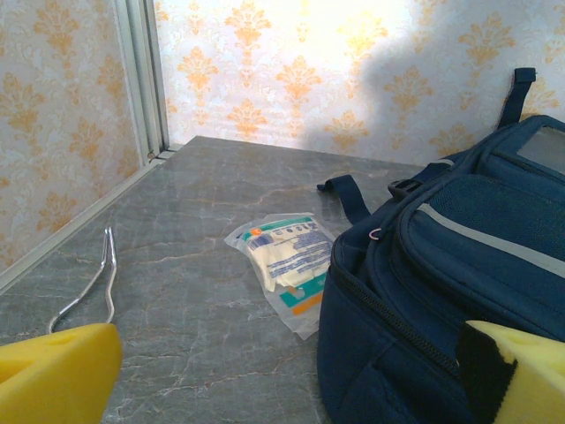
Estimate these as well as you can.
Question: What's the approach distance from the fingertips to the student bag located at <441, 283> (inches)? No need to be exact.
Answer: Something like 3 in.

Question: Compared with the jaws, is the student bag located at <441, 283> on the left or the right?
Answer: For the student bag located at <441, 283>, it's right.

